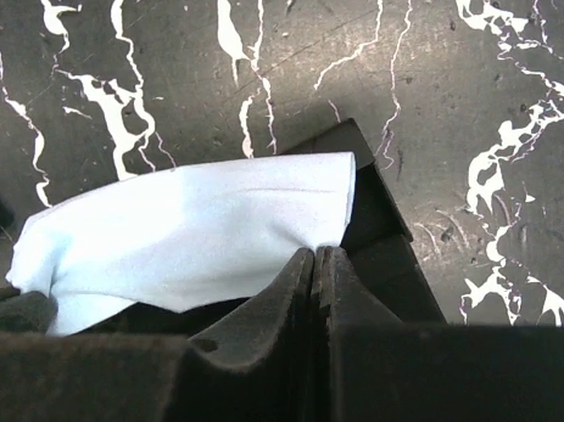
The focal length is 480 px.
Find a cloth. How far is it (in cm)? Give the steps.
Position in the image: (183, 238)
Edges: (170, 170), (199, 306)
Apparent size = √((199 - 170)² + (306 - 170)²) = 139 px
Physical size ≈ 5.0 cm
Distance = focal length × physical size / apparent size = 480 × 5.0 / 139 = 17.3 cm
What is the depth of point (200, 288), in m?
0.169
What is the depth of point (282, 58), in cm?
19.7
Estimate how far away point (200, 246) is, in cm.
16.5
